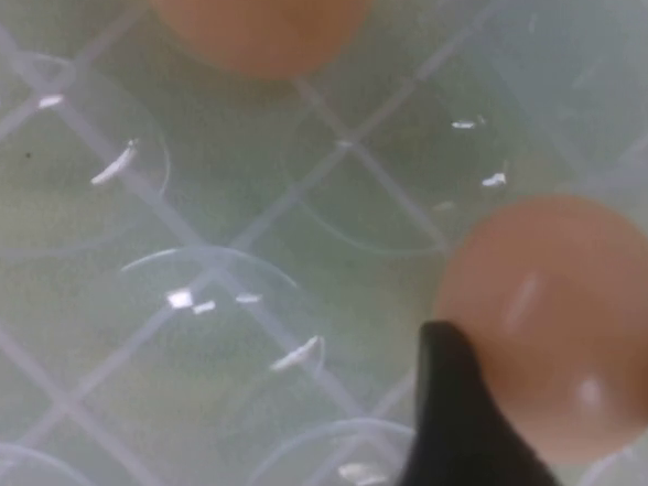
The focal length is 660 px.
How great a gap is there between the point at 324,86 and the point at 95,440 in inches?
3.67

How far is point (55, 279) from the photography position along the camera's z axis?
143 mm

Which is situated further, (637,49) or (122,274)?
(637,49)

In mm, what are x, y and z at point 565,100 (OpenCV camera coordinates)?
(59, -35, 165)

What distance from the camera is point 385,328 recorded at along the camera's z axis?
15.5cm

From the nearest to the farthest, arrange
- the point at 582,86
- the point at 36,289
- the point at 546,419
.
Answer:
the point at 546,419 → the point at 36,289 → the point at 582,86

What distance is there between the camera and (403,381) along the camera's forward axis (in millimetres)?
157

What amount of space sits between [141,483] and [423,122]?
0.336 feet

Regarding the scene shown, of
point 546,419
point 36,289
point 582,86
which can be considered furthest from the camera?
point 582,86

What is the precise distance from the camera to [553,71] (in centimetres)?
16.4

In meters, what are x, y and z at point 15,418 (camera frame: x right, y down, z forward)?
(-0.065, 0.037, 0.141)

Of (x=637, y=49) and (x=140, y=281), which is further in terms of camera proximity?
(x=637, y=49)

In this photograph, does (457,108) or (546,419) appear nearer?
(546,419)

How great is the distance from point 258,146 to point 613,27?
9.3 cm

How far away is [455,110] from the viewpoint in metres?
0.157

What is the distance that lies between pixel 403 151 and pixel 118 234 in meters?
0.067

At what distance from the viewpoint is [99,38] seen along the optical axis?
0.479 feet

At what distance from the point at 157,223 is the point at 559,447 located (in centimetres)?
9.3

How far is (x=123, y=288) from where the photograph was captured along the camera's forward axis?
5.73 inches

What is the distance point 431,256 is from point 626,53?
0.072 m

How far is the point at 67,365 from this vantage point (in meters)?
0.143

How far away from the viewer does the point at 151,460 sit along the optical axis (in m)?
0.145

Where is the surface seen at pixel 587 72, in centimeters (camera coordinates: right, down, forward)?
(6.5, -4.2, 16.6)
